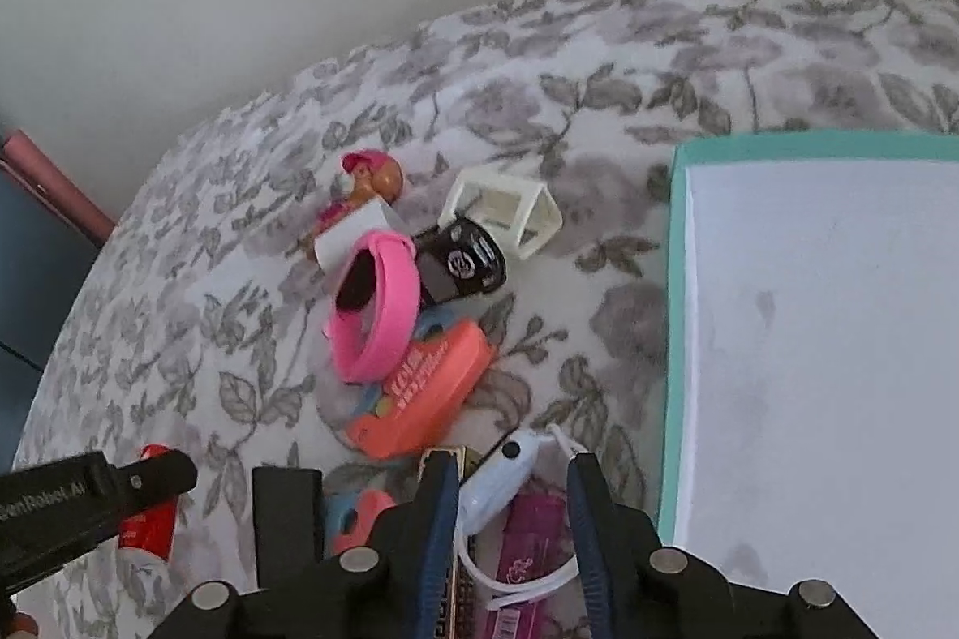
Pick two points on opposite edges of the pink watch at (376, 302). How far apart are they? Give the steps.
True size ≈ 6.4 cm
Edges: (350, 383), (400, 233)
Size in the image = √((400 − 350)² + (383 − 233)²) = 158 px
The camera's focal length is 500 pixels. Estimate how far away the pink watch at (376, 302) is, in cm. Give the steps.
Depth = focal length × true size ÷ size in the image = 500 × 6.4 ÷ 158 = 20.3 cm
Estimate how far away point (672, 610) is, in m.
0.069
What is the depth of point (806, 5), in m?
0.248
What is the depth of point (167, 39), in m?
0.549
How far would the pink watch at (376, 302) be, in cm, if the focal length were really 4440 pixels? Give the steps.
Depth = focal length × true size ÷ size in the image = 4440 × 6.4 ÷ 158 = 179.8 cm
